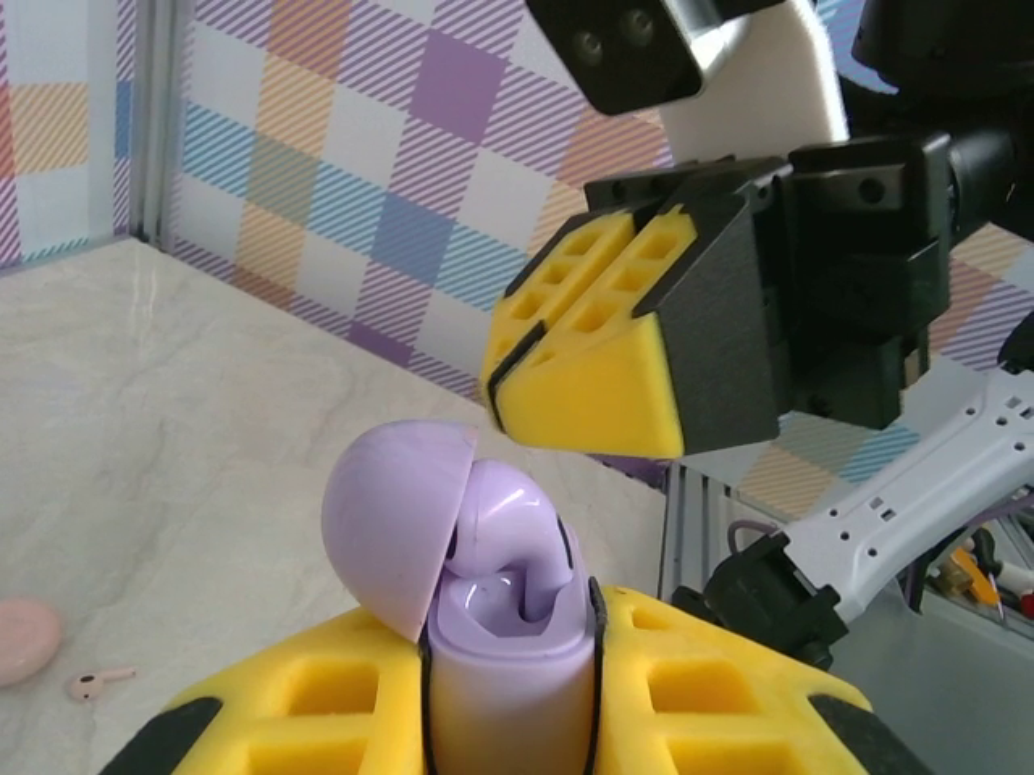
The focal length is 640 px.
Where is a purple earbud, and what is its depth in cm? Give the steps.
Position in the image: (508, 525)
Endpoints: (490, 573), (541, 491)
Size in the image = √((541 - 490)² + (573 - 491)²) = 97 px
Real size ≈ 1.2 cm
Distance = focal length · real size / size in the image = 640 · 1.2 / 97 = 7.9 cm
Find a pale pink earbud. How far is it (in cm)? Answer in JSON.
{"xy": [84, 687], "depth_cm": 34.9}
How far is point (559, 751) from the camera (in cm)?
7.0
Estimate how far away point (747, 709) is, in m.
0.062
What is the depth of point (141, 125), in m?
0.742
